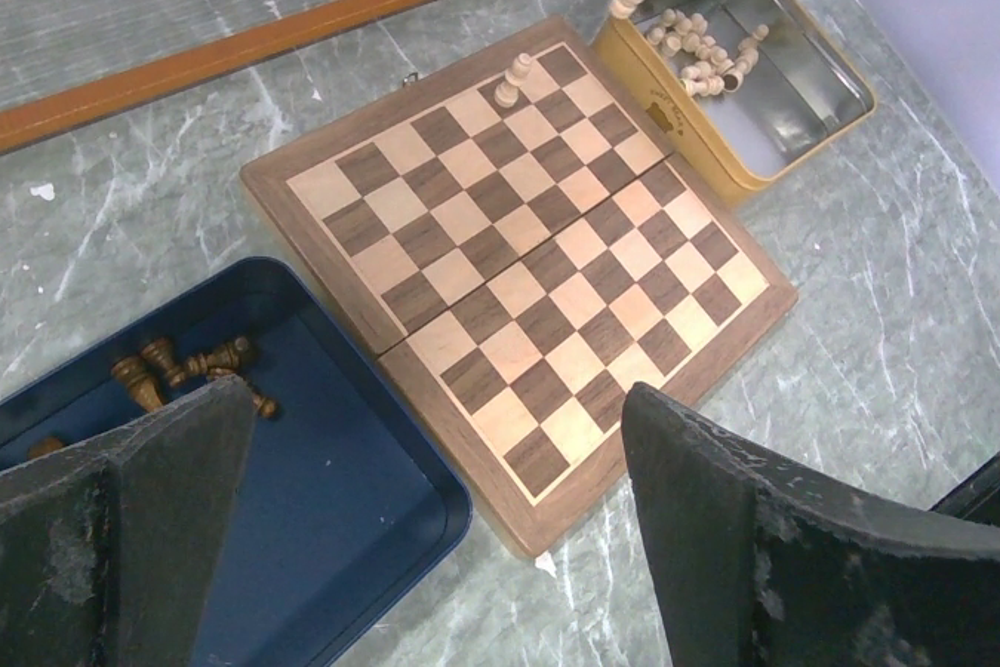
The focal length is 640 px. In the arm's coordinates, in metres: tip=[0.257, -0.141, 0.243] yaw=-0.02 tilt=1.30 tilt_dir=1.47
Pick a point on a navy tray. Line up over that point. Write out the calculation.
Navy tray: at (350, 518)
Spot straight below the gripper: (334, 500)
Offset right in the picture ≈ 0.009 m
Offset up in the picture ≈ -0.009 m
Picture right, in the arm's axes = (cos(yaw), sin(yaw)) = (cos(-0.02), sin(-0.02)) = (1.000, -0.020)
Picture up, in the arm's axes = (-sin(yaw), cos(yaw)) = (0.020, 1.000)
Move = offset right × picture right + offset up × picture up = 0.009 × (1.000, -0.020) + (-0.009) × (0.020, 1.000) = (0.009, -0.009) m
New position = tip + move = (0.257, -0.141) + (0.009, -0.009) = (0.266, -0.150) m
Distance to move = √(0.009² + (-0.009)²) = 0.013 m
Already lined up (within 0.02 m)? 0.013 < 0.02, so yes
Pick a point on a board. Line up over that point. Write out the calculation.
Board: at (529, 258)
Spot straight below the gripper: (334, 500)
Offset right in the picture ≈ 0.111 m
Offset up in the picture ≈ 0.155 m
Picture right, in the arm's axes = (cos(yaw), sin(yaw)) = (cos(-0.02), sin(-0.02)) = (1.000, -0.020)
Picture up, in the arm's axes = (-sin(yaw), cos(yaw)) = (0.020, 1.000)
Move = offset right × picture right + offset up × picture up = 0.111 × (1.000, -0.020) + 0.155 × (0.020, 1.000) = (0.114, 0.153) m
New position = tip + move = (0.257, -0.141) + (0.114, 0.153) = (0.371, 0.012) m
Distance to move = √(0.114² + 0.153²) = 0.191 m
Already lined up (within 0.02 m)? 0.191 ≥ 0.02, so no
